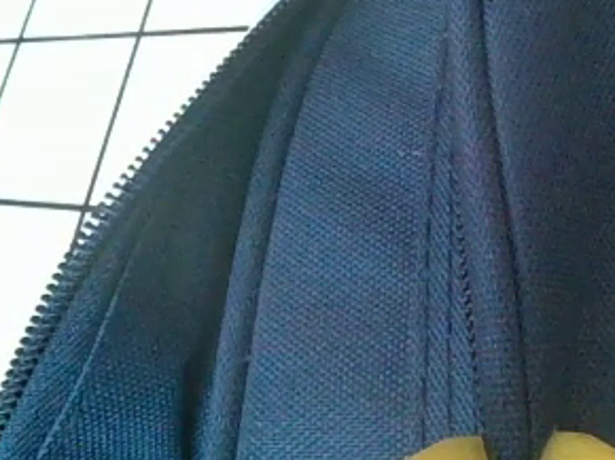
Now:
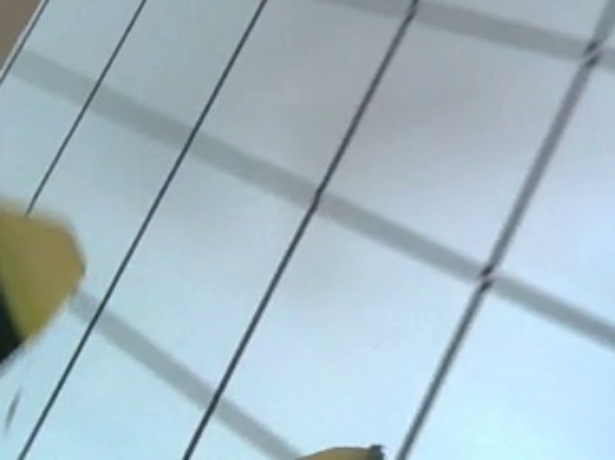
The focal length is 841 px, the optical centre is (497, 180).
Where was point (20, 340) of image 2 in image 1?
out of view
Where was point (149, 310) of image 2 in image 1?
out of view
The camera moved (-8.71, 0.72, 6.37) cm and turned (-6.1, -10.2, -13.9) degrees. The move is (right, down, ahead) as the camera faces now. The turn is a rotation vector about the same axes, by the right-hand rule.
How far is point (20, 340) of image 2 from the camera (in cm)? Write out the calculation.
In image 1: out of view, so can't triangulate
Depth by eye ~ 18.0 cm
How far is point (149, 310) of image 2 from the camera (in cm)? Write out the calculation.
In image 1: out of view, so can't triangulate
Depth by eye ~ 40.5 cm
